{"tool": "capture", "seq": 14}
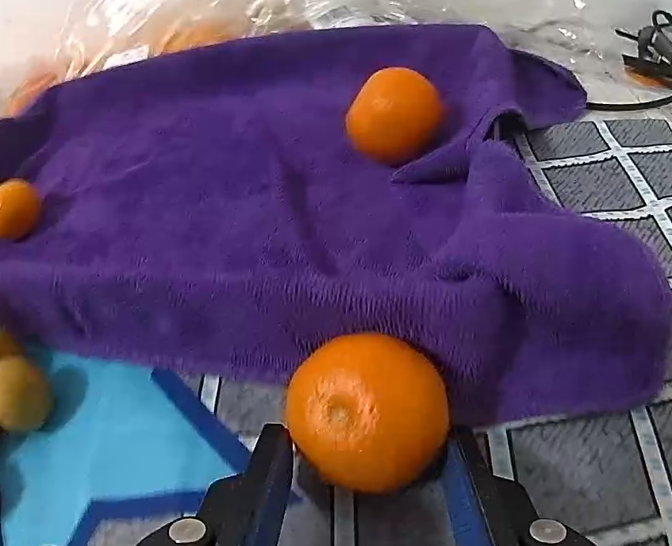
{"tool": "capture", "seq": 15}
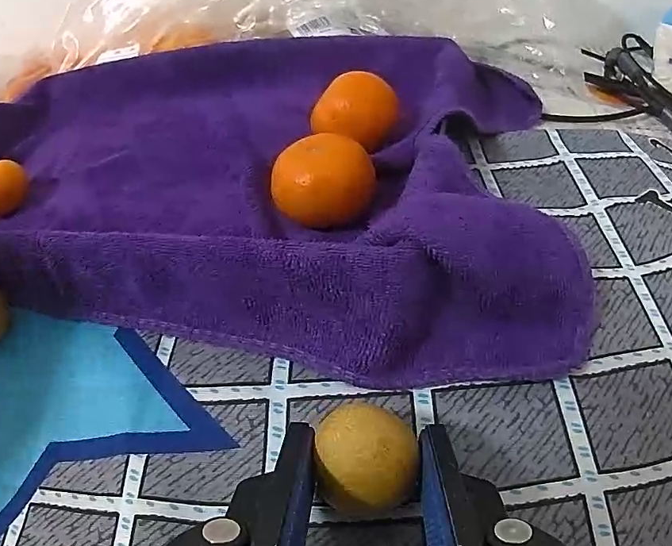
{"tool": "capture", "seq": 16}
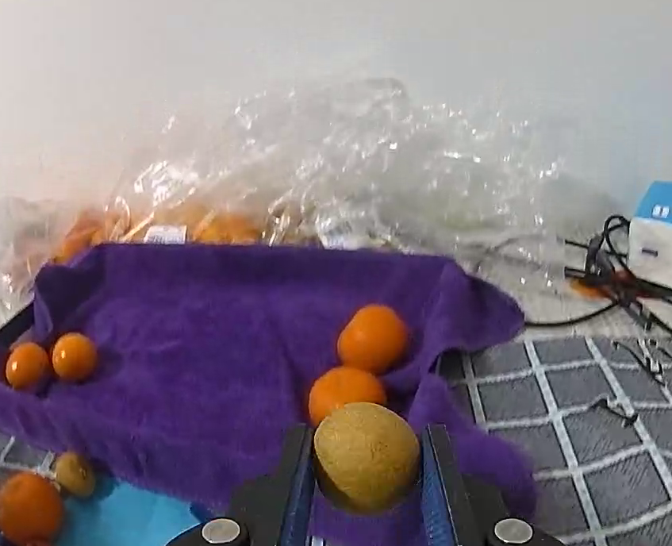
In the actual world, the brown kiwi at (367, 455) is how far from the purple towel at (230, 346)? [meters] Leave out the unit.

0.243

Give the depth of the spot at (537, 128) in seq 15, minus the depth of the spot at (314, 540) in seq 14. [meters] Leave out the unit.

0.139

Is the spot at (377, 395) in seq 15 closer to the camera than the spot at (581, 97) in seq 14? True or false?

true

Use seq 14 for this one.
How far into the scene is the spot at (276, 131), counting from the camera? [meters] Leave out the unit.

0.250

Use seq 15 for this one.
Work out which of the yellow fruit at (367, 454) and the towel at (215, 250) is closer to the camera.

yellow fruit

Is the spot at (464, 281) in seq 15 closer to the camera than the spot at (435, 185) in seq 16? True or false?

true

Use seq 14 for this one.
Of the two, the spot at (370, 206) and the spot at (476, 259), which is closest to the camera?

spot at (476, 259)

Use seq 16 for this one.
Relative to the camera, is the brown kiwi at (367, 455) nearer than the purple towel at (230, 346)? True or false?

true

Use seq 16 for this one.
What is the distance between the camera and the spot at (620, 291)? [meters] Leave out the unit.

0.348

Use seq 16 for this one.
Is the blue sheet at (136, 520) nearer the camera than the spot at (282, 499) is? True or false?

false

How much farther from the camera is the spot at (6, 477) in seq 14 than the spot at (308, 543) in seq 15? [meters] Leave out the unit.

0.029

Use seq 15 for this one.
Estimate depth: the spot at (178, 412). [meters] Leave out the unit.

0.141

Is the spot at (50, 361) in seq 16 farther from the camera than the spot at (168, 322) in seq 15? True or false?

true

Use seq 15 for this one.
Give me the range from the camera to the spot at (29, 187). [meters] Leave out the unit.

0.260

